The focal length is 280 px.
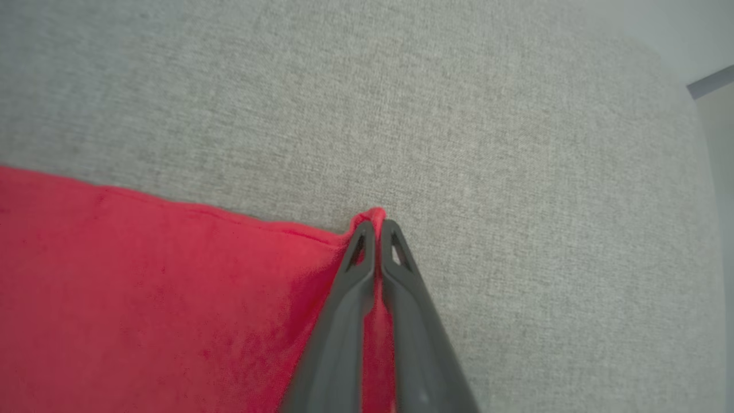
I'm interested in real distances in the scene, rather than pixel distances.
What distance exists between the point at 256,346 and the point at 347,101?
0.330 ft

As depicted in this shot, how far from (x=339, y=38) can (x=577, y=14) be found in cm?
17.7

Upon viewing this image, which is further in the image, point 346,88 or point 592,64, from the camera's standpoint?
point 592,64

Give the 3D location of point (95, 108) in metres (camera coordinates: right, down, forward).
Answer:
(-0.097, -0.035, 0.097)

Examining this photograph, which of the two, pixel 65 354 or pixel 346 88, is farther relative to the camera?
pixel 346 88

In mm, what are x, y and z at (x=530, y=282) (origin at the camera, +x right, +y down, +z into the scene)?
(76, 35, 131)

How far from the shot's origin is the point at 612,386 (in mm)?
135

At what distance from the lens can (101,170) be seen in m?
0.094

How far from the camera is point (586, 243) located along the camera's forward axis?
0.144 m

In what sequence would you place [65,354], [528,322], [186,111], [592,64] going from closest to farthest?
1. [65,354]
2. [186,111]
3. [528,322]
4. [592,64]

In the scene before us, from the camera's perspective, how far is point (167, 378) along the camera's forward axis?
86mm

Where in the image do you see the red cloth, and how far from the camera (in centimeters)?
[171, 287], 9.1 centimeters

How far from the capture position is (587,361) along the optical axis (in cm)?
13.3

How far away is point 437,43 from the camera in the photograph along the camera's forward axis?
0.142 meters

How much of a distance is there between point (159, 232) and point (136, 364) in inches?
1.62

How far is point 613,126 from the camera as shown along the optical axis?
0.168 meters

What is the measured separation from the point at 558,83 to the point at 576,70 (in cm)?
2.2

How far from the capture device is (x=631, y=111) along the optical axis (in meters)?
0.177
